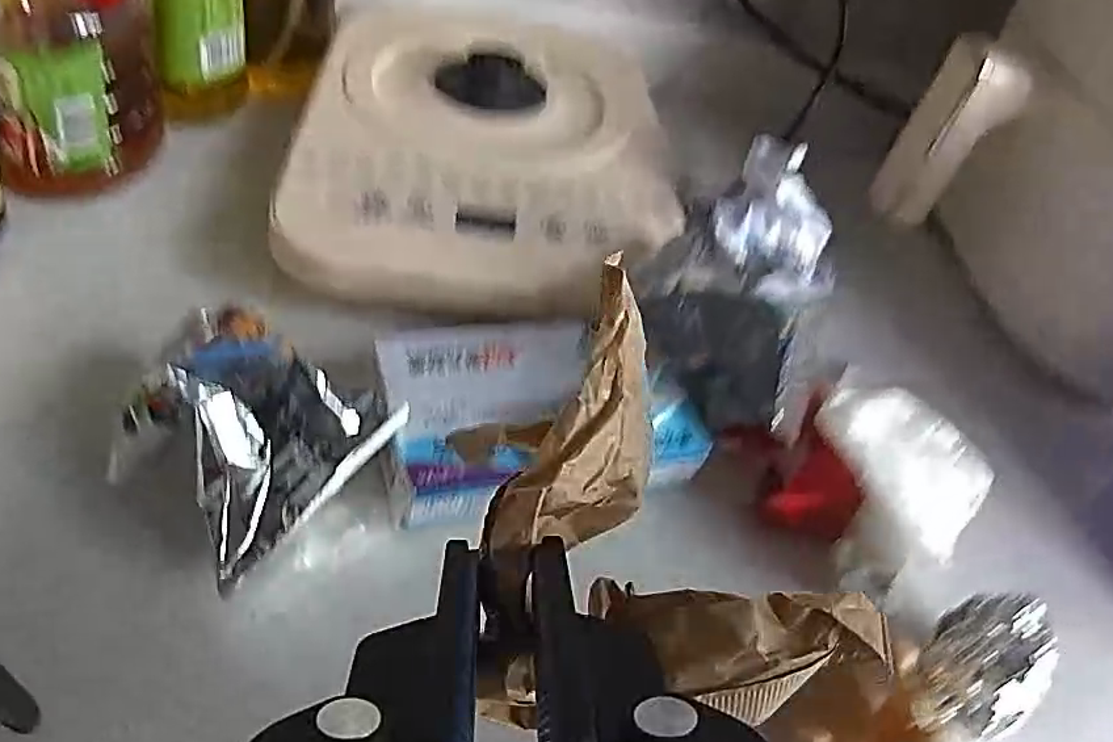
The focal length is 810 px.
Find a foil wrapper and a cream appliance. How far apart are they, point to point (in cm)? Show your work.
Foil wrapper: pixel (990, 659), depth: about 20.9 cm
Cream appliance: pixel (471, 162), depth: about 34.2 cm
Offset across the image: about 24.7 cm
Depth offset = 34.2 - 20.9 = 13.3 cm
Distance = sqrt(offset across the image^2 + depth offset^2) = sqrt(24.7^2 + 13.3^2) = 28.1 cm
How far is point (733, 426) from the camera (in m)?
0.287
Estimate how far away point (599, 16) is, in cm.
44.3
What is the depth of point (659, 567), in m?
0.256
